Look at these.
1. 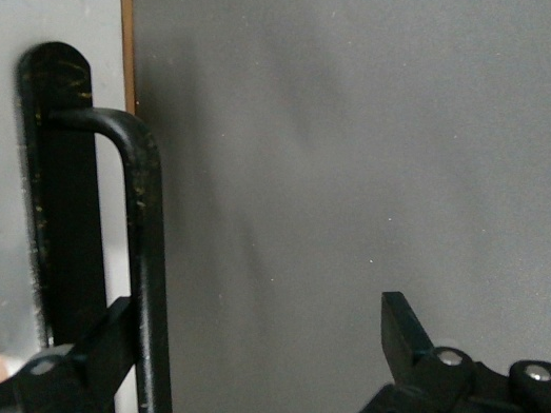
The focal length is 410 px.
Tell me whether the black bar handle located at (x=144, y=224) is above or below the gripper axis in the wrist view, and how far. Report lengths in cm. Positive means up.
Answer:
4.6
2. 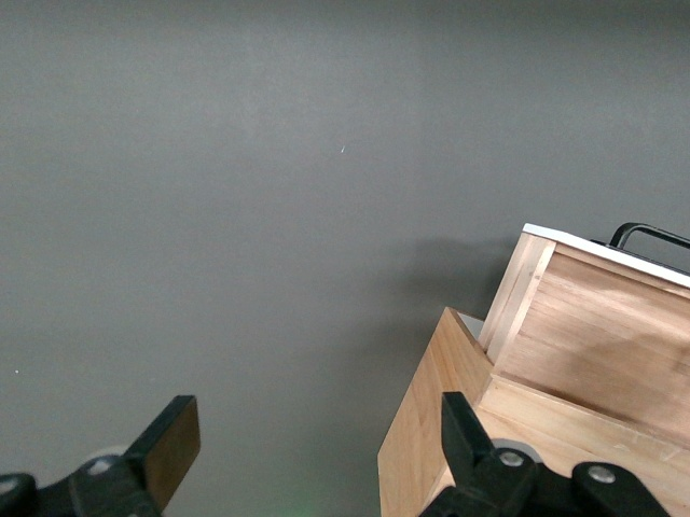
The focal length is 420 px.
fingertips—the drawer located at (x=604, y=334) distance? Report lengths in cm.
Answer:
41.4
